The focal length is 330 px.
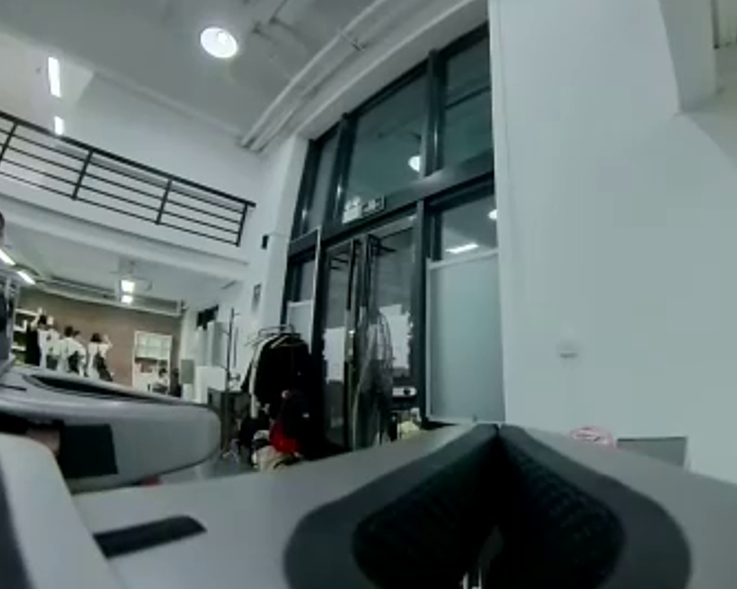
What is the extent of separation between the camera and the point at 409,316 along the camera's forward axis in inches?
108.94

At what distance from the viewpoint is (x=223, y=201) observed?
5692 mm

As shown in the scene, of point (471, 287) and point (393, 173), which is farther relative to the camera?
point (393, 173)

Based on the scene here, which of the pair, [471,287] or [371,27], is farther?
[371,27]

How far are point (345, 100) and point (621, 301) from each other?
4324 mm

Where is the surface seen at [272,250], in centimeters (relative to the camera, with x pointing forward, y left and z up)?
(481.4, 133.4, 58.8)

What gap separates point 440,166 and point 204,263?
160.41 inches

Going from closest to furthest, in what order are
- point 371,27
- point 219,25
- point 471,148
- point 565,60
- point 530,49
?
point 565,60
point 530,49
point 471,148
point 371,27
point 219,25

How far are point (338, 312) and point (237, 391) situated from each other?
1.98 m

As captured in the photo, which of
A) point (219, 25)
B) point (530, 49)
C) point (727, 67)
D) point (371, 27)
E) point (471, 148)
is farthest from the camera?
point (219, 25)

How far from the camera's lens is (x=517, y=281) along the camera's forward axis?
5.613 feet

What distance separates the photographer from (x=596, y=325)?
1319 millimetres

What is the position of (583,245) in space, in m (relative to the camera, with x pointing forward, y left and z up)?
(1.417, -1.060, 0.238)

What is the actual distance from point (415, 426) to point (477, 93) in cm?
295.2

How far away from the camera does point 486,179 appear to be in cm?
235.4

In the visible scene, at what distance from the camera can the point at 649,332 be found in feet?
3.64

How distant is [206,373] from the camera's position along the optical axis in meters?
5.18

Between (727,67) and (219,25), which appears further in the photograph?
(219,25)

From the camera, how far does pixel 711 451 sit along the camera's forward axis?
82.7cm

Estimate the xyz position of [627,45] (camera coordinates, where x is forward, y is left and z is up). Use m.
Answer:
(1.258, -1.425, 1.533)

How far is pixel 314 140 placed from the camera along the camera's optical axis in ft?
17.13

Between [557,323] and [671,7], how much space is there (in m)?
1.52

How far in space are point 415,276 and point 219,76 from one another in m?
4.71
